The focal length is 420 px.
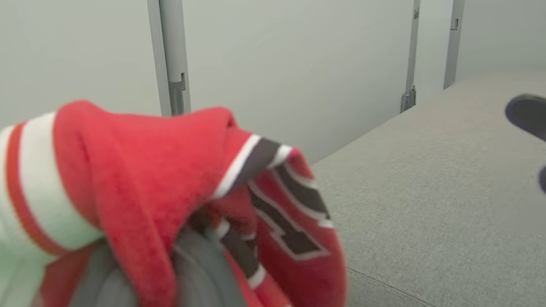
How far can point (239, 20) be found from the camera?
863 millimetres

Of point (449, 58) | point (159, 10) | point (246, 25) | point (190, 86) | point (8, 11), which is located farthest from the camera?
point (449, 58)

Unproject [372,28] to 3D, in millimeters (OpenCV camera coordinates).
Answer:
(288, -375, 1335)

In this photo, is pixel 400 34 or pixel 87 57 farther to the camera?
pixel 400 34

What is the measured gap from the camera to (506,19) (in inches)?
50.48

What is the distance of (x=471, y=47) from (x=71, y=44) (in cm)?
117.7

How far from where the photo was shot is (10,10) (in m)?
0.488

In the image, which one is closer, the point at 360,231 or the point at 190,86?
the point at 360,231

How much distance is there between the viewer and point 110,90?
64.8cm

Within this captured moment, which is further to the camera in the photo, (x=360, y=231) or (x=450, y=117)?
(x=450, y=117)

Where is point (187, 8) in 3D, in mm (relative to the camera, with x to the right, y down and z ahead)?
(-153, -266, 742)

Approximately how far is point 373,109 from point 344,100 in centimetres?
21.2

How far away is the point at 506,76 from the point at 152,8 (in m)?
0.894

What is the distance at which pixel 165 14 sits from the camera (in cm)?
71.2

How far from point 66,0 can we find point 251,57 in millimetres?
446

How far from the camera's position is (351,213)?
59.0 centimetres

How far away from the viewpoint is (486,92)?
103.9 centimetres

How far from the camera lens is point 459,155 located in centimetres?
72.6

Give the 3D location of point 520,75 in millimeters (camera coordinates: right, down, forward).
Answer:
(589, -191, 1167)

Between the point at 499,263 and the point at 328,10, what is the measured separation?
79.0 centimetres

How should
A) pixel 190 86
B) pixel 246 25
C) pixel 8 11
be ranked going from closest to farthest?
1. pixel 8 11
2. pixel 190 86
3. pixel 246 25

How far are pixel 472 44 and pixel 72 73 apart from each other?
117.5 cm

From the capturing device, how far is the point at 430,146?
2.504 ft
